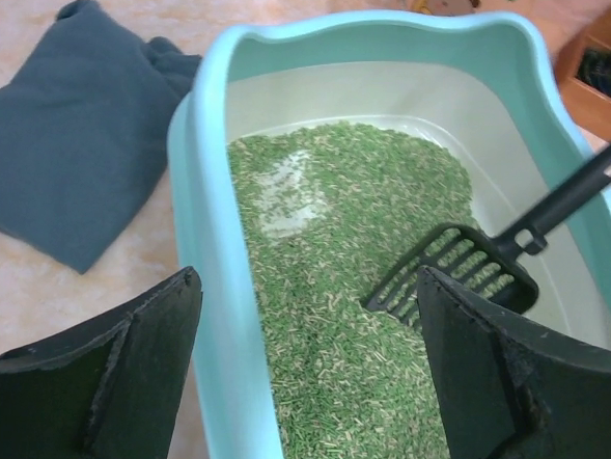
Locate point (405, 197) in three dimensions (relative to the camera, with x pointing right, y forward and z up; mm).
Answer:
(106, 430, 34)

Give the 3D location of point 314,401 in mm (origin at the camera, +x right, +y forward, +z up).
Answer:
(7, 319, -135)

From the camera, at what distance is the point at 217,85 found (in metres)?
0.250

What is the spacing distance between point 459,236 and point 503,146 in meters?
0.143

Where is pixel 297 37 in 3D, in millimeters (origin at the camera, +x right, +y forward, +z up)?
(-6, 293, 140)

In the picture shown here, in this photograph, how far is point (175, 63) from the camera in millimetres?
395

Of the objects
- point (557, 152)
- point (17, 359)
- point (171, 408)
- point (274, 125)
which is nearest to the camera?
point (17, 359)

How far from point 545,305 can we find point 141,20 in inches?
20.80

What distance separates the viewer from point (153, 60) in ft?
1.293

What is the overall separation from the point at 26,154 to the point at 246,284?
279 mm

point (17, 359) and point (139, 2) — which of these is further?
point (139, 2)

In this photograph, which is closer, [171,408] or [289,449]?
[171,408]

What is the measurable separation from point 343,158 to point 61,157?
269 mm

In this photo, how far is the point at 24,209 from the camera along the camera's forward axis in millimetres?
347

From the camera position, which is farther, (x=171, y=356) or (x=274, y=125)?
(x=274, y=125)

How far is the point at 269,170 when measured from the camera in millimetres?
418

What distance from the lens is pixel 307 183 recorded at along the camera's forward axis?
1.377 ft

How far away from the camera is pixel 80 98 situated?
37.9 cm

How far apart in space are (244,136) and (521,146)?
0.879 ft

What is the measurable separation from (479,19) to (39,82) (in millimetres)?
403

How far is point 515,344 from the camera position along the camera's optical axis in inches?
3.17

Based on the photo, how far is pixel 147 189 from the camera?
15.11 inches

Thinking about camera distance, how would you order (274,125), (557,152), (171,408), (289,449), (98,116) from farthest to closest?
1. (274,125)
2. (98,116)
3. (557,152)
4. (289,449)
5. (171,408)
